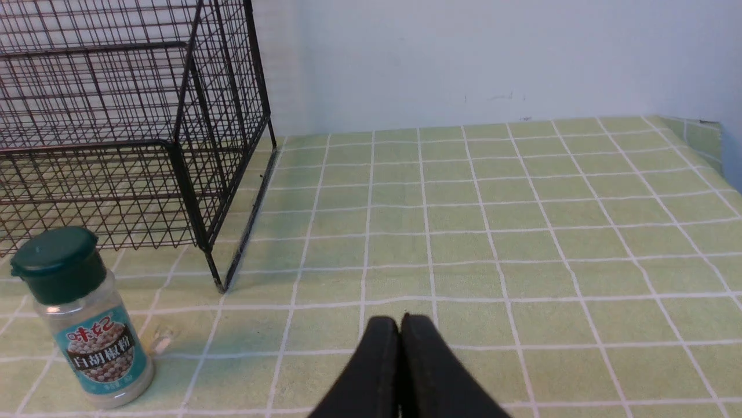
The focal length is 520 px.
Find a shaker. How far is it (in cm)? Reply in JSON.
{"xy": [87, 319], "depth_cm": 26.9}
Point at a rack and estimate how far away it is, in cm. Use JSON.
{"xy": [133, 127], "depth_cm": 57.0}
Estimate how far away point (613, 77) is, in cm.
54.8
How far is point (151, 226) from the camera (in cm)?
44.6
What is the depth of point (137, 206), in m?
0.478
